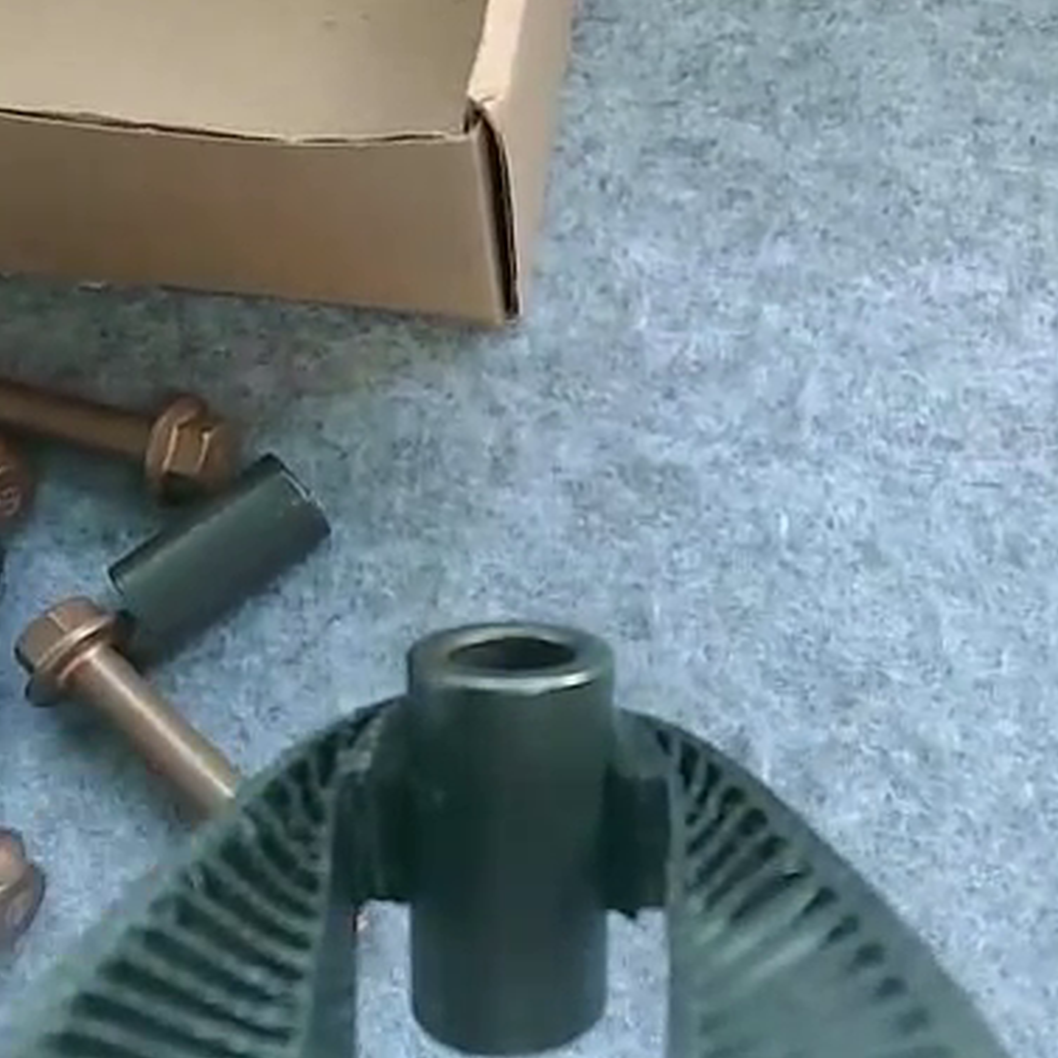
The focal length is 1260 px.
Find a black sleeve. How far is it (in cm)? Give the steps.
Pixel: (503, 860)
Opposite edges: (510, 624), (510, 1053)
Apparent size = 1053 - 624 = 429 px
Real size ≈ 3.8 cm
Depth = focal length * real size / apparent size = 1260 * 3.8 / 429 = 11.2 cm
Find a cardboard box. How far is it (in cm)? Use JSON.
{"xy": [161, 169], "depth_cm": 20.0}
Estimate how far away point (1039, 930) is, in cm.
21.2
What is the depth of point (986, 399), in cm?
24.4
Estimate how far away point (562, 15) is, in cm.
24.4
